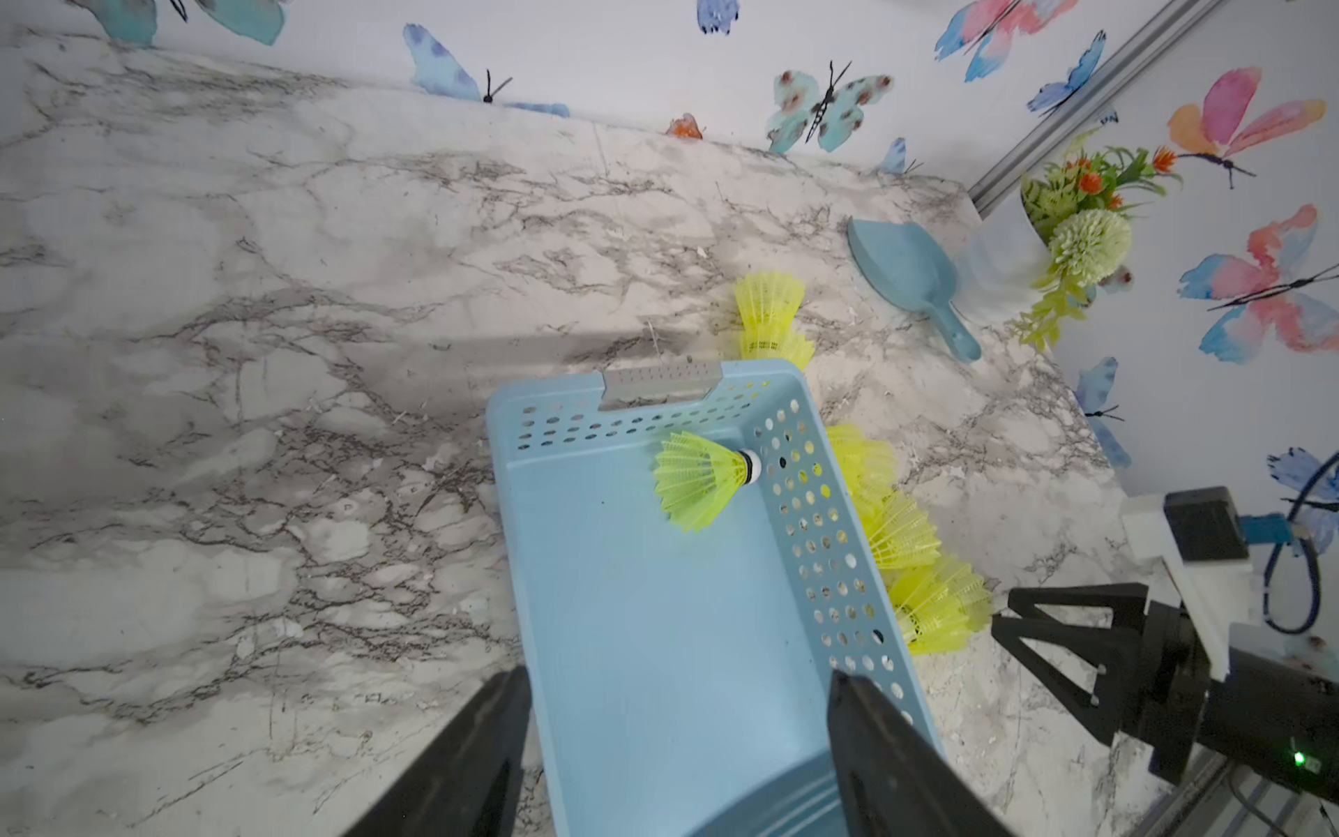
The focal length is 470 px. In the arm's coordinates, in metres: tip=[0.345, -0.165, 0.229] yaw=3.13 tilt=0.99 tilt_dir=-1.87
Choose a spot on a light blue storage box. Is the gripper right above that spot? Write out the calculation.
Light blue storage box: at (685, 637)
Where the gripper would land: (534, 682)
Gap right in the picture ≈ 0.095 m
Gap up in the picture ≈ 0.024 m
Picture right, in the arm's axes = (cos(yaw), sin(yaw)) = (cos(3.13), sin(3.13)) = (-1.000, 0.012)
Picture up, in the arm's axes = (-sin(yaw), cos(yaw)) = (-0.012, -1.000)
Move = gap right × picture right + gap up × picture up = 0.095 × (-1.000, 0.012) + 0.024 × (-0.012, -1.000) = (-0.095, -0.023) m
Target = tip + move = (0.345, -0.165) + (-0.095, -0.023) = (0.250, -0.188) m
Distance to move = √((-0.095)² + (-0.023)²) = 0.098 m
Lined up (within 0.02 m)? 0.098 ≥ 0.02, so no
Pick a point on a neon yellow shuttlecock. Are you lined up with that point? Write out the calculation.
Neon yellow shuttlecock: at (704, 472)
Where the gripper would land: (534, 682)
Gap right in the picture ≈ 0.091 m
Gap up in the picture ≈ 0.118 m
Picture right, in the arm's axes = (cos(yaw), sin(yaw)) = (cos(3.13), sin(3.13)) = (-1.000, 0.012)
Picture up, in the arm's axes = (-sin(yaw), cos(yaw)) = (-0.012, -1.000)
Move = gap right × picture right + gap up × picture up = 0.091 × (-1.000, 0.012) + 0.118 × (-0.012, -1.000) = (-0.092, -0.117) m
Target = tip + move = (0.345, -0.165) + (-0.092, -0.117) = (0.253, -0.282) m
Distance to move = √((-0.092)² + (-0.117)²) = 0.149 m
Lined up (within 0.02 m)? 0.149 ≥ 0.02, so no
